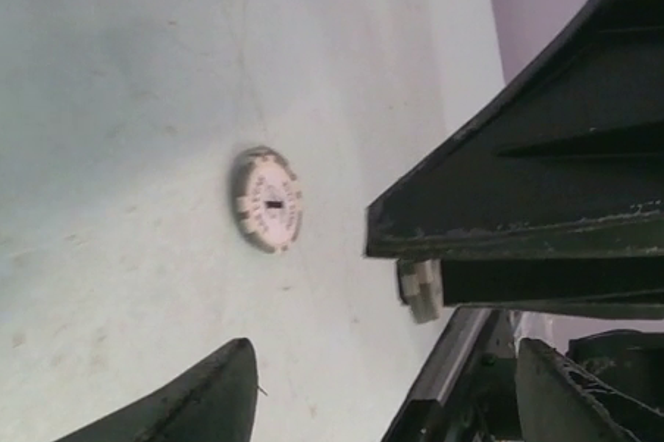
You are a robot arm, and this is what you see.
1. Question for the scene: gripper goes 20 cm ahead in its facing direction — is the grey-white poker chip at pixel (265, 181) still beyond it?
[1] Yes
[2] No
2
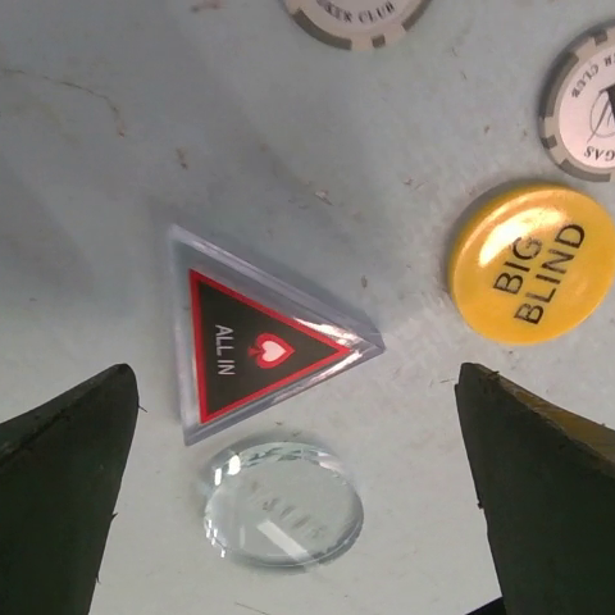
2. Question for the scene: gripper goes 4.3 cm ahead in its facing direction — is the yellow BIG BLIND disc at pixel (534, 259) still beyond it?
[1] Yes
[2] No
2
